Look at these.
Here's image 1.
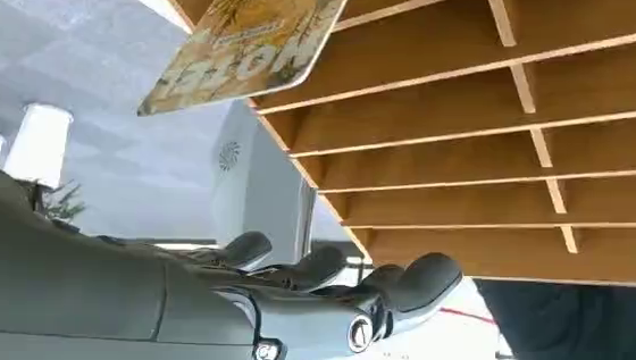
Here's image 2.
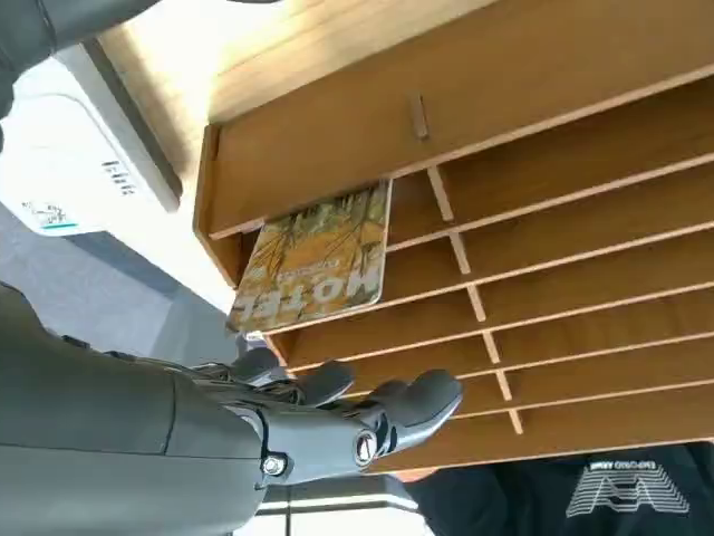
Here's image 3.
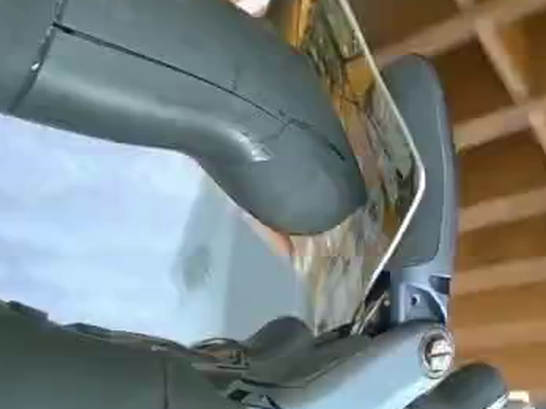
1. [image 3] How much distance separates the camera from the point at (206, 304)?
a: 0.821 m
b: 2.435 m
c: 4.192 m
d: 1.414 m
d
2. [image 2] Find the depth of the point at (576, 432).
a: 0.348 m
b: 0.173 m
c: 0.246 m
c
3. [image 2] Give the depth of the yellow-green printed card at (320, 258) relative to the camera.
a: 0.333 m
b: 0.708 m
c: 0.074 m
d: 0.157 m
d
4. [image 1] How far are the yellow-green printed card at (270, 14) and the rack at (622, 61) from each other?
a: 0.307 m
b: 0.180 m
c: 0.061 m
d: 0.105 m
d
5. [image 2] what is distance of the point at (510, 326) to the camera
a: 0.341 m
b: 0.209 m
b
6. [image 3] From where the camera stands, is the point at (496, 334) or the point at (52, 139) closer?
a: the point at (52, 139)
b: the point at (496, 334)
b
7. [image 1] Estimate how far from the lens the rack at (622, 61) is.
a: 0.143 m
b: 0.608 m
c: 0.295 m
a
